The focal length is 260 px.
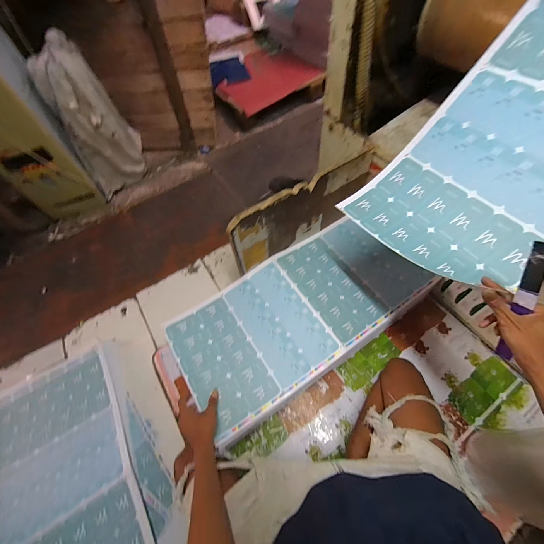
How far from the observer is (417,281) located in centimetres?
78.9

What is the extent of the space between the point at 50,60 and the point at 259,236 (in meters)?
1.08

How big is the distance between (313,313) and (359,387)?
0.818 ft

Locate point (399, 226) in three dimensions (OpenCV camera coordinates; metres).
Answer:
(0.275, -0.097, 0.558)

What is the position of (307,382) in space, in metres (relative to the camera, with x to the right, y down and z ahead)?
(0.092, 0.290, 0.680)

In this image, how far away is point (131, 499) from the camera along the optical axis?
0.67m

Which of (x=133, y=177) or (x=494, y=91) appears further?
(x=133, y=177)

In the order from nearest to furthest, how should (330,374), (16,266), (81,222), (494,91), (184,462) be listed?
(494,91)
(184,462)
(330,374)
(16,266)
(81,222)

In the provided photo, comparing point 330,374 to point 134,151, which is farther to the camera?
point 134,151

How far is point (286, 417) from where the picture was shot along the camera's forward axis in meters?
0.73

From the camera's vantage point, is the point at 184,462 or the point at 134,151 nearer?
the point at 184,462

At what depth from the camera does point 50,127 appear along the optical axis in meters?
1.08

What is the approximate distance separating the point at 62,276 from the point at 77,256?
12.2cm

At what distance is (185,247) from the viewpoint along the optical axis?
3.801 feet

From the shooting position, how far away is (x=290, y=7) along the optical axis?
5.957ft

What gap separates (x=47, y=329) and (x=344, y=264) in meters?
1.32

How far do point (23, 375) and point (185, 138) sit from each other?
1296mm

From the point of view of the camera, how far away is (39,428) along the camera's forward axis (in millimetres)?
807

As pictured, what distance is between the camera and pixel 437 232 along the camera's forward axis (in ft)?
1.73

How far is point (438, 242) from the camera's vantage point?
1.710 ft

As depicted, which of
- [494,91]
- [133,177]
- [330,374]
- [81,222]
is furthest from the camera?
[133,177]

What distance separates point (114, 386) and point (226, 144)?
1.42 m

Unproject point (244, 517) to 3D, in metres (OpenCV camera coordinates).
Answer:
(-0.044, 0.397, 0.420)
